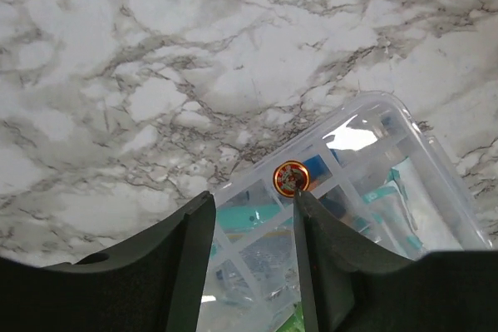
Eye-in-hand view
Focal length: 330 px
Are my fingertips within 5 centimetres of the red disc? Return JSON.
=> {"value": false}
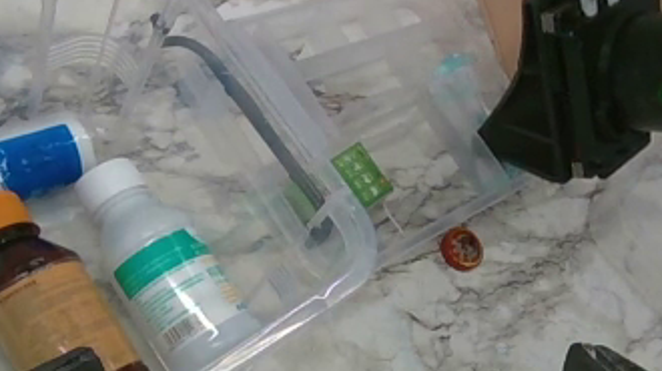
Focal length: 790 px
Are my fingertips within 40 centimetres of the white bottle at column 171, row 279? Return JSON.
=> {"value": true}
